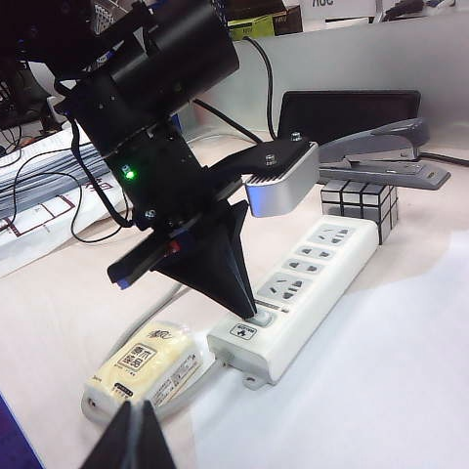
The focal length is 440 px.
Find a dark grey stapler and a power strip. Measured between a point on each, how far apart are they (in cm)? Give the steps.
Dark grey stapler: pixel (381, 155), depth ≈ 41.8 cm
Power strip: pixel (296, 295), depth ≈ 35.7 cm
Difference across the image ≈ 15.5 cm
Depth difference = 41.8 - 35.7 = 6.1 cm
Straight-line distance = √(difference across the image² + depth difference²) = √(15.5² + 6.1²) = 16.7 cm
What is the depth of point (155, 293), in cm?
47.5
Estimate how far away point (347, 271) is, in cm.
39.0
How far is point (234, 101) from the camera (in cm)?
85.5
